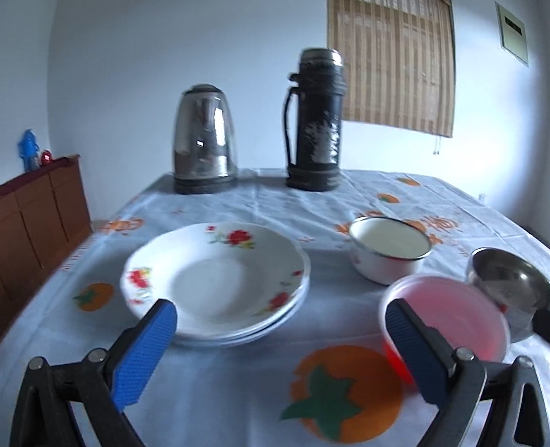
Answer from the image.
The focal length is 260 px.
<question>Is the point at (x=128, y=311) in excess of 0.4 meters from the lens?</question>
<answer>Nope.</answer>
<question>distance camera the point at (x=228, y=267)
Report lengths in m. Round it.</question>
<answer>0.27 meters from the camera.</answer>
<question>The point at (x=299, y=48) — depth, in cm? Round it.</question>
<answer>It's 149 centimeters away.</answer>
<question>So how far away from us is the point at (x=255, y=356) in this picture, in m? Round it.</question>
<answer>Around 0.19 meters.</answer>
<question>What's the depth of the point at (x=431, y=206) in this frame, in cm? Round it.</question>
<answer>Looks like 51 centimeters.</answer>
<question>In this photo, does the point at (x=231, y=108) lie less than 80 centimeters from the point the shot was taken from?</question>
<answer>Nope.</answer>
